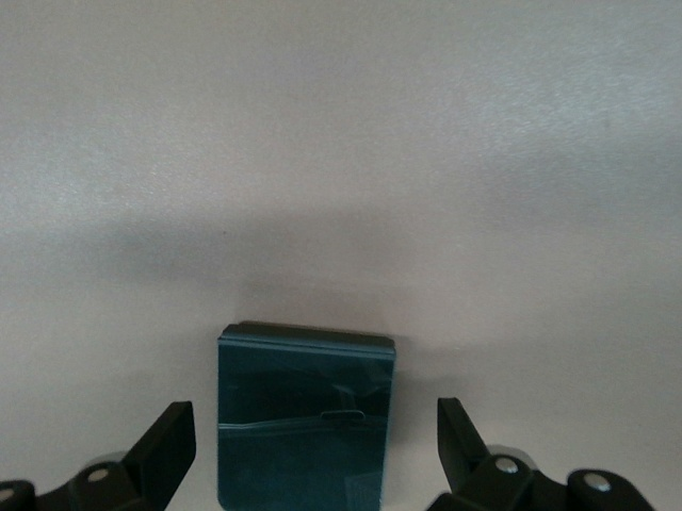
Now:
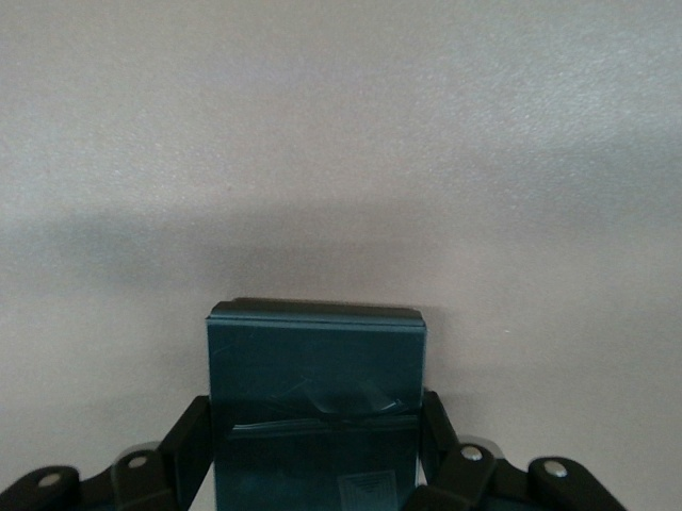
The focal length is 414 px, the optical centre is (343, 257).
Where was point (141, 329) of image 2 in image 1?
[158, 323]
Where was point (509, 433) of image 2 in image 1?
hidden
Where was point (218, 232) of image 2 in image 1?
[226, 241]
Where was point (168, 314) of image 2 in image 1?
[182, 310]
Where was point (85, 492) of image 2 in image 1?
on the gripper
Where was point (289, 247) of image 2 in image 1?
[286, 256]
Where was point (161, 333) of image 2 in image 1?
[176, 327]
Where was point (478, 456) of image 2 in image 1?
on the gripper
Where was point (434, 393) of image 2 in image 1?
on the gripper
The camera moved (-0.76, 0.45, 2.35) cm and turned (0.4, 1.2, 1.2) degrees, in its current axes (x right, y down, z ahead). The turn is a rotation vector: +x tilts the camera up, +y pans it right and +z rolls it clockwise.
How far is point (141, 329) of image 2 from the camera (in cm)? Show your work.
Same point in image 1: (158, 323)
Lens distortion: small
Corrected for the turn = (158, 323) rotated by (-0.4, -1.2, -1.2) degrees = (149, 331)
Parallax in x = 149 - 141 = 8 px, too small to triangulate
Depth: about 15.3 cm
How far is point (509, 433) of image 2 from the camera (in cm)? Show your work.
Same point in image 1: hidden, so can't triangulate
Depth: about 15.1 cm
